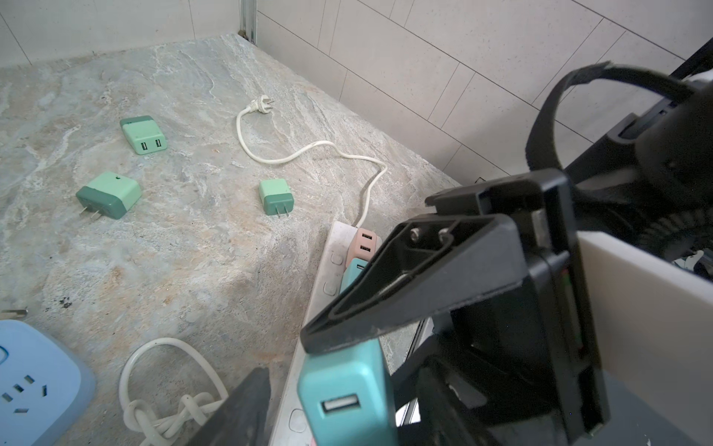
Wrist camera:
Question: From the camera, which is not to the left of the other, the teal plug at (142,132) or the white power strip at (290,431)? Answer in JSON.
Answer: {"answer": "the white power strip"}

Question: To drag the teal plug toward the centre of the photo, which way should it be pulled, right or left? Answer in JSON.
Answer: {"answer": "right"}

